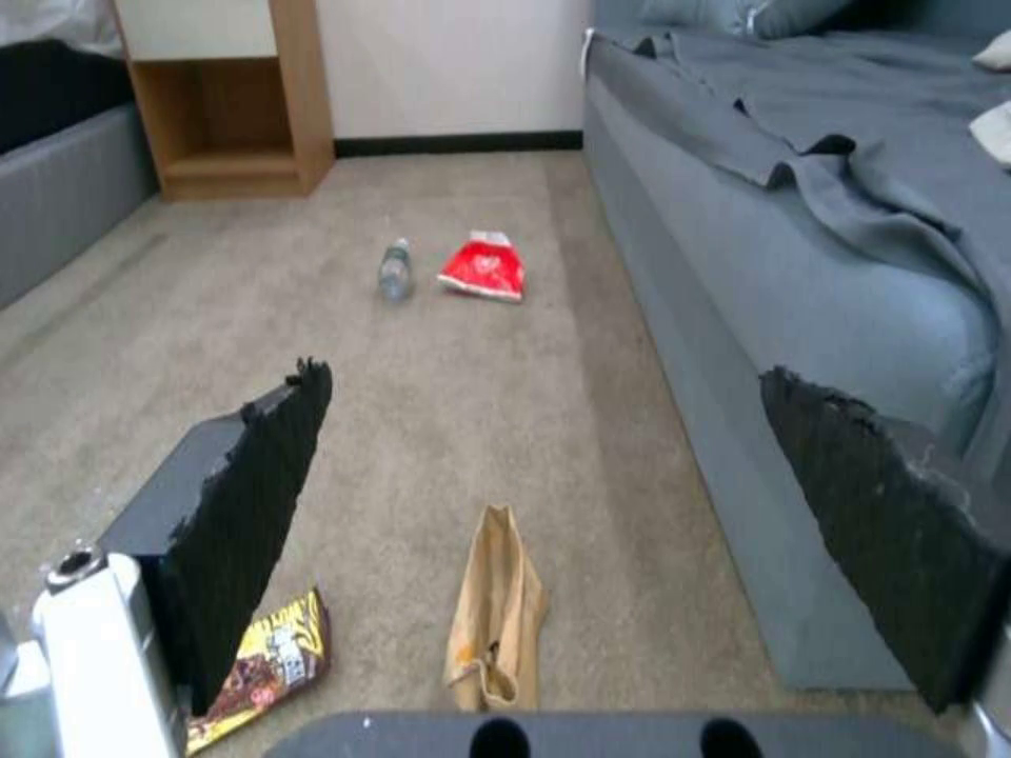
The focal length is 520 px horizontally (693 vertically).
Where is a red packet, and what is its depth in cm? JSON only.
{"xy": [486, 270], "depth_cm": 98.8}
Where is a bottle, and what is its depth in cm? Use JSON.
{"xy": [395, 272], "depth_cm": 96.1}
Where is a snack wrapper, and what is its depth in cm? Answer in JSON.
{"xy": [282, 656], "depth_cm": 47.7}
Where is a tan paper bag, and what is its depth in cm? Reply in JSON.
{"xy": [490, 675], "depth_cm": 41.2}
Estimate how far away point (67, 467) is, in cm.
68.0
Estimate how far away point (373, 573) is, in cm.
55.6
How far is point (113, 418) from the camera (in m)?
0.76
